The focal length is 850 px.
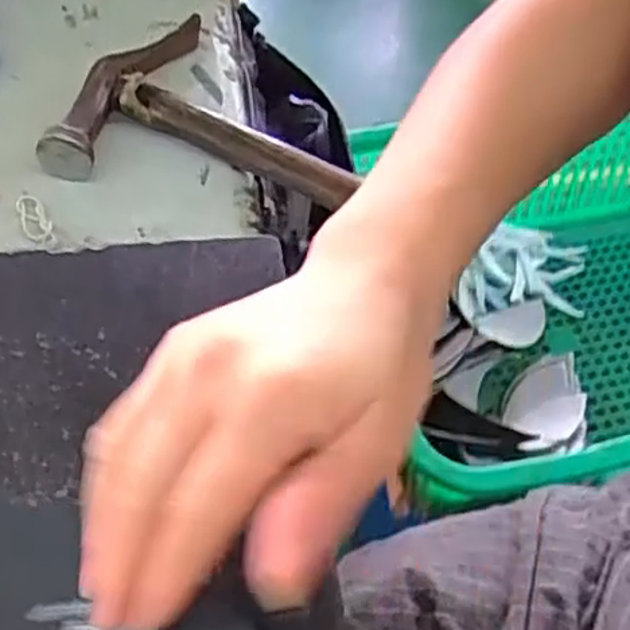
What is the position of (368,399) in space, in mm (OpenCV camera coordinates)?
(14, 23, 239)

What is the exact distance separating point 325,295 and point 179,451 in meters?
0.068

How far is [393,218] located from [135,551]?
13.6cm

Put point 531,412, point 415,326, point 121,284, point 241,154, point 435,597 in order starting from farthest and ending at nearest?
point 531,412 > point 241,154 > point 435,597 > point 121,284 > point 415,326

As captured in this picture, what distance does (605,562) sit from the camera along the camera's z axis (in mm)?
425

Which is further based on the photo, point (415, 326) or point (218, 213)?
point (218, 213)

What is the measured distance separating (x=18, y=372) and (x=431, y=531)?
0.770 ft

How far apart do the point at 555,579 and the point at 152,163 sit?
297 millimetres

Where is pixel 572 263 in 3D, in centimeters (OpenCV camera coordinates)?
(25.3, -5.2, 86.8)

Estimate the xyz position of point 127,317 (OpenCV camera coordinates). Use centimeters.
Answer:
(-8.1, 0.1, 35.9)

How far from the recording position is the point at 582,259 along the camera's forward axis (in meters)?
0.873

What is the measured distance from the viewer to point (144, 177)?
46.4cm

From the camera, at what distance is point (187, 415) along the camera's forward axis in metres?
0.233

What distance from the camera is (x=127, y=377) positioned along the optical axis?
13.54 inches

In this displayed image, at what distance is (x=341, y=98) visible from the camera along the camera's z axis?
210.7 cm

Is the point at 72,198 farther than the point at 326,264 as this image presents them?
Yes

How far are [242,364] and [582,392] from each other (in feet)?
1.900

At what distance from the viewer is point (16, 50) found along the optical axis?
51.6 centimetres

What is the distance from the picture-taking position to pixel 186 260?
0.382 meters

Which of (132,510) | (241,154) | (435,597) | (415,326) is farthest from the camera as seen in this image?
(241,154)

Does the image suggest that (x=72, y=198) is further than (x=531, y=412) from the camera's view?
No

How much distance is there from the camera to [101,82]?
1.492 feet

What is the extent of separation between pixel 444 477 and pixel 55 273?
0.293 m
